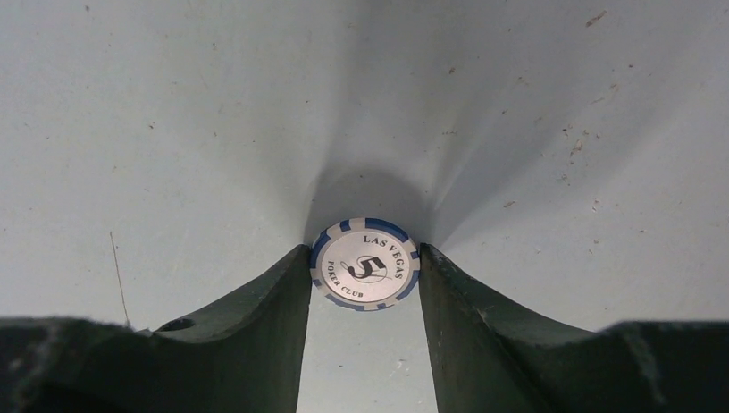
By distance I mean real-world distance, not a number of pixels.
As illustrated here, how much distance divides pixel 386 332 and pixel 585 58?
0.13m

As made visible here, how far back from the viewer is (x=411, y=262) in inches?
5.46

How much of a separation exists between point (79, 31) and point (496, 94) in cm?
12.8

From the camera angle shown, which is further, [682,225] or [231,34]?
[682,225]

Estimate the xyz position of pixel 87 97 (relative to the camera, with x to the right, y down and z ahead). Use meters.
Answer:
(-0.089, -0.035, 0.123)

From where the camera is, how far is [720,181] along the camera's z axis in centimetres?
13.4

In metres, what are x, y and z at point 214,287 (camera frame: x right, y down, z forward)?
(-0.063, 0.034, 0.161)

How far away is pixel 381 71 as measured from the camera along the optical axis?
11.8cm

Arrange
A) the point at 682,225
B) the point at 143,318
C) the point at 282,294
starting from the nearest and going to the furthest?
the point at 282,294 → the point at 682,225 → the point at 143,318

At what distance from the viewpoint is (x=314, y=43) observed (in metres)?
0.11

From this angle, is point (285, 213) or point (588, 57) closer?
point (588, 57)

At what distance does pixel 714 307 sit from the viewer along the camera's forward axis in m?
0.16

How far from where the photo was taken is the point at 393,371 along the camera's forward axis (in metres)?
0.18

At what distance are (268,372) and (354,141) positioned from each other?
76 millimetres

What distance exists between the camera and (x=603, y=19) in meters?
0.11

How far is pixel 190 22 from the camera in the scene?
0.11 m

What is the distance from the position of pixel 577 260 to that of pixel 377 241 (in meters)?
0.08

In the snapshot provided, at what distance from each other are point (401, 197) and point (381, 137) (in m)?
0.02

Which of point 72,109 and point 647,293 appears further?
point 647,293

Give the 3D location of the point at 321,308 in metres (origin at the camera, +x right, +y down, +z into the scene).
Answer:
(-0.019, 0.044, 0.166)

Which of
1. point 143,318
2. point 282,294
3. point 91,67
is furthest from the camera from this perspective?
point 143,318

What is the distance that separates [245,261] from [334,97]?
7.5 cm

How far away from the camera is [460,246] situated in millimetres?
149
